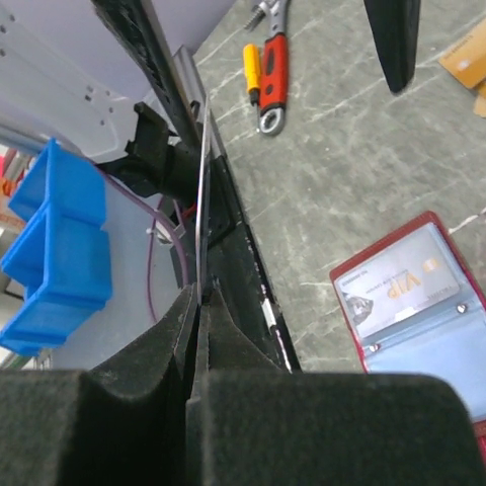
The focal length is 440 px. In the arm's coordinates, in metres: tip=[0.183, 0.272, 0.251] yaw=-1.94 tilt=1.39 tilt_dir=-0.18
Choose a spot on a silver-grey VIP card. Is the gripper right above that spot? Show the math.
Silver-grey VIP card: pixel (402, 280)
Going straight down, the gripper lands at: (465, 370)
Offset right in the picture: about -0.029 m
Offset up in the picture: about 0.070 m
Picture right, in the arm's axes = (cos(yaw), sin(yaw)) = (cos(-1.94), sin(-1.94)) = (-0.361, -0.933)
Picture up, in the arm's axes = (-sin(yaw), cos(yaw)) = (0.933, -0.361)
Move = offset right * picture right + offset up * picture up = -0.029 * (-0.361, -0.933) + 0.070 * (0.933, -0.361) = (0.076, 0.002) m
Target = tip + move = (0.183, 0.272) + (0.076, 0.002) = (0.259, 0.274) m
Length of the move = sqrt(0.076^2 + 0.002^2) = 0.076 m
Lined up (within 0.02 m)? 0.076 >= 0.02, so no
